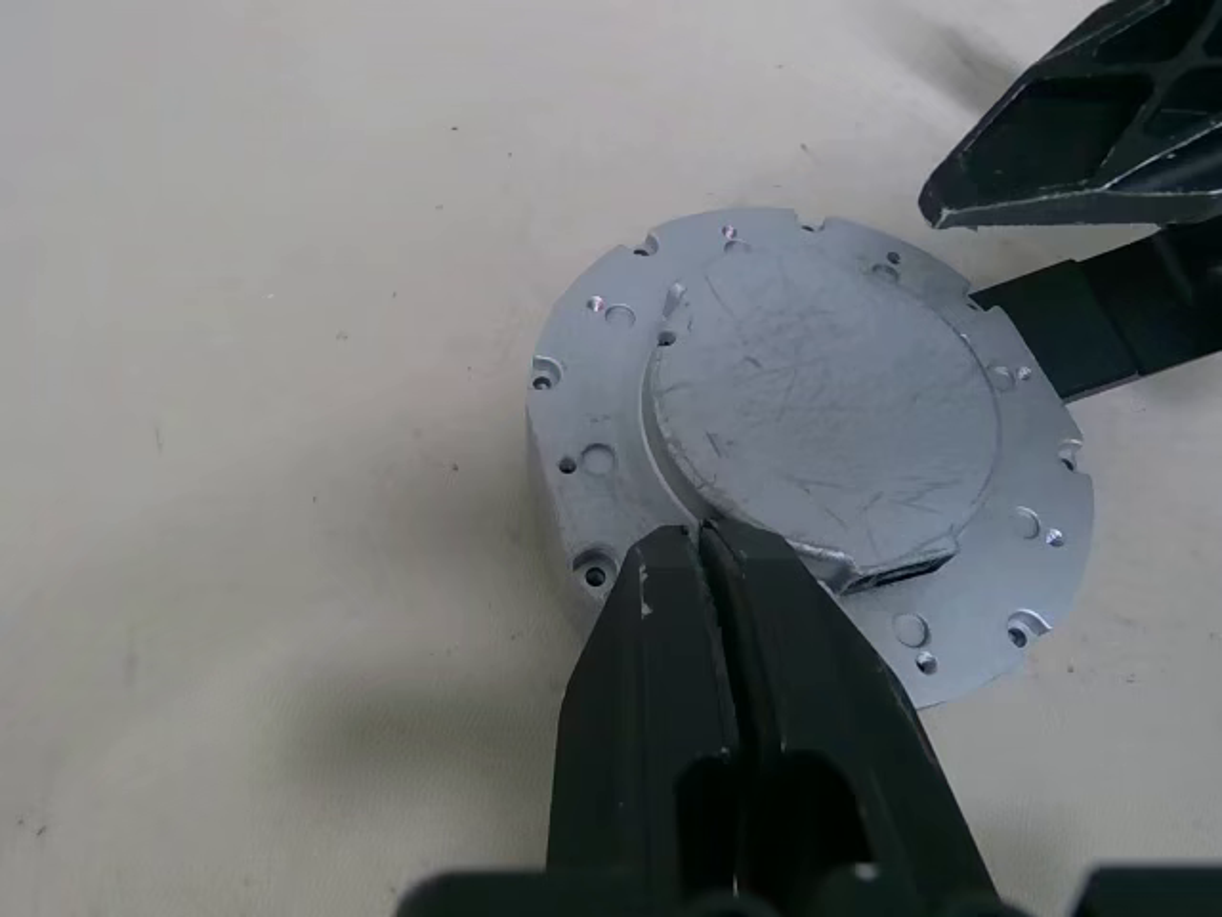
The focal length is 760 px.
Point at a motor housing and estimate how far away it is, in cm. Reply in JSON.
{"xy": [812, 449], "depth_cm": 11.3}
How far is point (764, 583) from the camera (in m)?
0.080
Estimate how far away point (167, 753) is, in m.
0.115
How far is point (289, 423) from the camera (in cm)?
14.2
